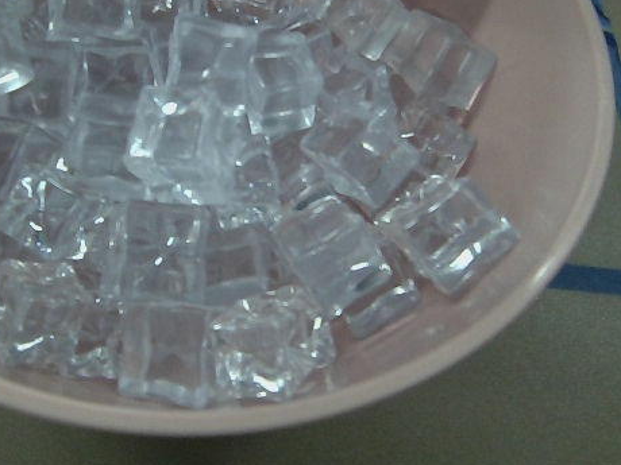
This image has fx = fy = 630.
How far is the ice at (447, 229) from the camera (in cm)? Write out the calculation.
Physical size ≈ 2.7 cm
Edge pixels: (412, 260), (485, 198)
Apparent size = √((485 − 412)² + (260 − 198)²) = 96 px
Depth = focal length × physical size ÷ apparent size = 630 × 2.7 ÷ 96 = 17.7 cm
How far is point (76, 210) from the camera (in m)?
0.165
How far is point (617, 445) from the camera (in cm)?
20.0
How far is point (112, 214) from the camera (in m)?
0.165
